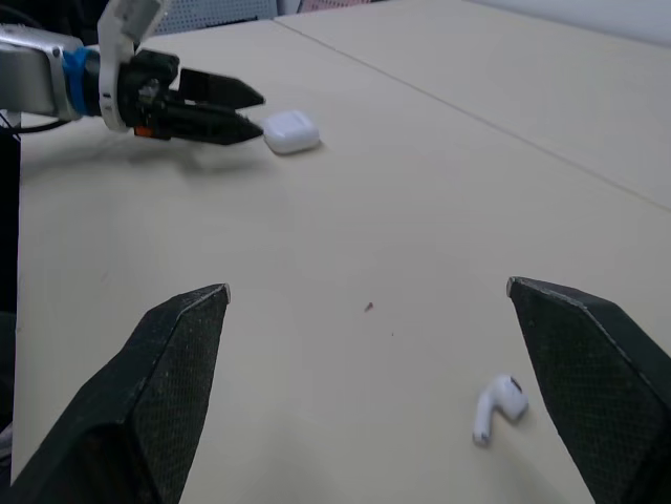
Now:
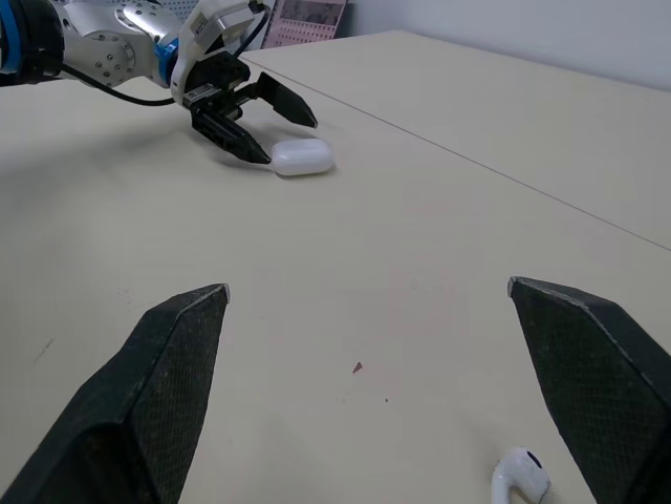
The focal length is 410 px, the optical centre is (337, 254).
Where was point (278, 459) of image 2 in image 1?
[294, 375]
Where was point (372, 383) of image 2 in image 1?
[380, 321]
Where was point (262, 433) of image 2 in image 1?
[282, 354]
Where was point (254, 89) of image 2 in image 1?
moved
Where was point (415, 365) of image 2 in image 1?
[420, 308]
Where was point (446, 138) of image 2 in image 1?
[472, 103]
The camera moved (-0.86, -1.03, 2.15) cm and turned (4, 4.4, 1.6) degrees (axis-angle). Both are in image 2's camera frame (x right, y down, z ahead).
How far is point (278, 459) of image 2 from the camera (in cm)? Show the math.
In image 1: (294, 375)
Lens distortion: small
Corrected for the turn = (294, 375) rotated by (-4, -4.4, -1.6) degrees = (264, 410)
Shift in y = 410 − 459 = -49 px
Pixels from centre = 410 − 254 = 156 px
Depth = (focal length × move down − pixels from centre × move ahead) / shift = (410 × (-1.03) − 156 × 2.15) / (-49) = (-422.3 − 335.4) / (-49) = -757.7 / (-49) = 15.5 cm
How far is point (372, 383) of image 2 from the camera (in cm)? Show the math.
In image 1: (380, 321)
Lens distortion: small
Corrected for the turn = (380, 321) rotated by (-4, -4.4, -1.6) degrees = (351, 350)
Shift in y = 350 − 383 = -33 px
Pixels from centre = 350 − 254 = 96 px
Depth = (focal length × move down − pixels from centre × move ahead) / shift = (410 × (-1.03) − 96 × 2.15) / (-33) = (-422.3 − 206.4) / (-33) = -628.7 / (-33) = 19.1 cm
